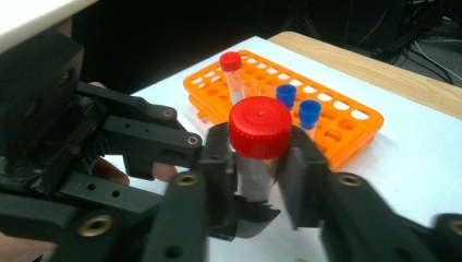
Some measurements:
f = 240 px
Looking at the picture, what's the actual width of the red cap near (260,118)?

About 2cm

